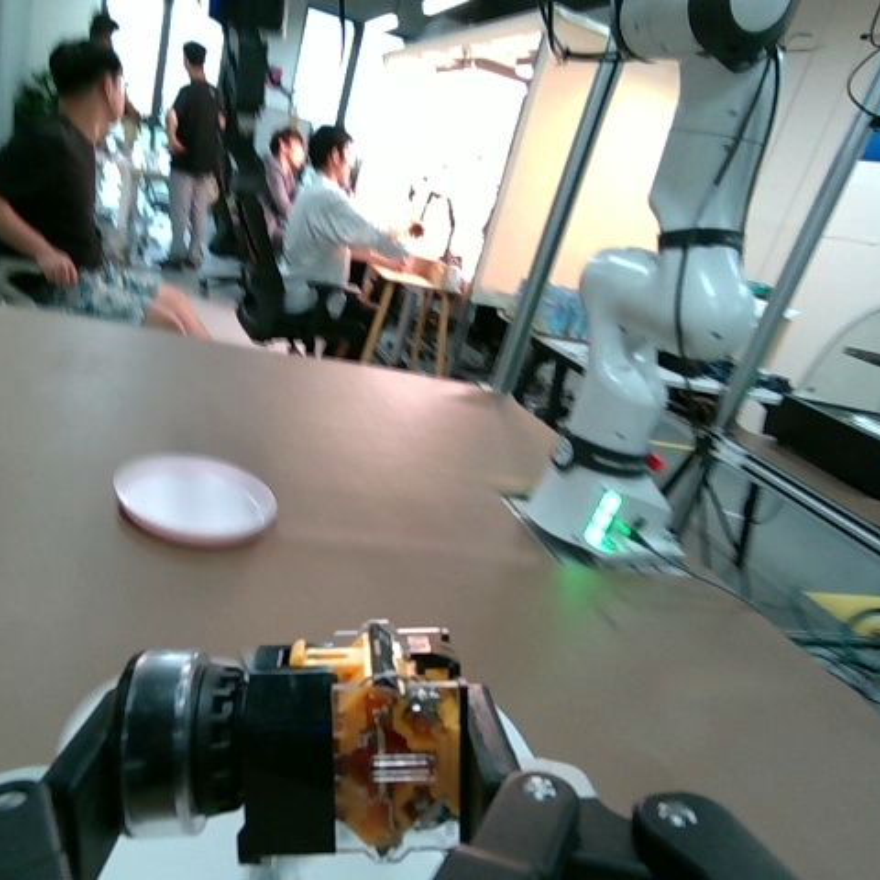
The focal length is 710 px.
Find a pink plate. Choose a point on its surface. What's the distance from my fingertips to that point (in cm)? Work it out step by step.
Where the fingertips would meet: pixel (298, 716), depth ≈ 16.4 cm
Pink plate: pixel (187, 499), depth ≈ 84.0 cm
Ahead = object depth - fingertip depth = 84.0 - 16.4 = 67.6 cm
Right of the fingertips ≈ -17.3 cm
Down from the fingertips ≈ -0.1 cm
Straight-line distance = sqrt(ahead^2 + right^2 + down^2) = sqrt(67.6^2 + (-17.3)^2 + (-0.1)^2) = 69.8 cm
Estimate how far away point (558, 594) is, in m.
0.855
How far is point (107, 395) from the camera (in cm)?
111.0
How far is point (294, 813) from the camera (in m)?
0.129
